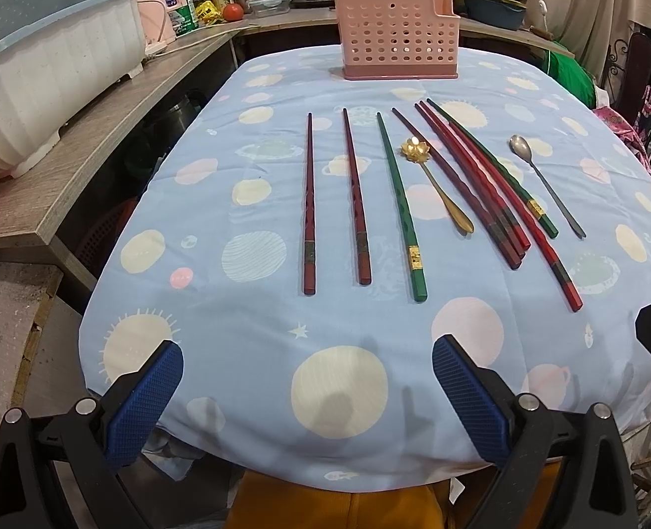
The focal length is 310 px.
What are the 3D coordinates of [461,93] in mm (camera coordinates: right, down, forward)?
(194, -233, 349)

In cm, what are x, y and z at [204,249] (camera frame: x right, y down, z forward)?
(-9.4, -1.1, 22.5)

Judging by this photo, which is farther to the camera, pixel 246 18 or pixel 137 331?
pixel 246 18

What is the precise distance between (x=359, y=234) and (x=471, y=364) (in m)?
0.139

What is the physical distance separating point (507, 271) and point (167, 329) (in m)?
0.237

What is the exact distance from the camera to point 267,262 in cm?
21.2

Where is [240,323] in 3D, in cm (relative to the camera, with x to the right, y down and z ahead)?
(-5.3, 3.8, 18.5)

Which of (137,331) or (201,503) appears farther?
(201,503)

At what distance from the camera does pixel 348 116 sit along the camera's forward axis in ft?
1.065

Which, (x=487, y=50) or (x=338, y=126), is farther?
(x=487, y=50)

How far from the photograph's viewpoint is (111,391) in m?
0.068

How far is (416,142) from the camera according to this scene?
10.51 inches

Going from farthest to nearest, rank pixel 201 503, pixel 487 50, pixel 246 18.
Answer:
pixel 246 18 → pixel 487 50 → pixel 201 503

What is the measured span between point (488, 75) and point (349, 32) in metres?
0.256

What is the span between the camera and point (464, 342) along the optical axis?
0.164m

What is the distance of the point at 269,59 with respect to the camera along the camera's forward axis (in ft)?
1.698

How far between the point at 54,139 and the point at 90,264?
13.12 inches

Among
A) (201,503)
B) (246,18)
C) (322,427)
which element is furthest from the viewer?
(246,18)

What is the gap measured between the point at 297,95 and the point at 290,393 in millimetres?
372

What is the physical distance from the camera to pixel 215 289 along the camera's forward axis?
0.202m

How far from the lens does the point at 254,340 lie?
0.178 meters

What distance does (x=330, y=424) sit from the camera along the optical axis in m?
0.146

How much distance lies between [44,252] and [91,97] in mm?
268
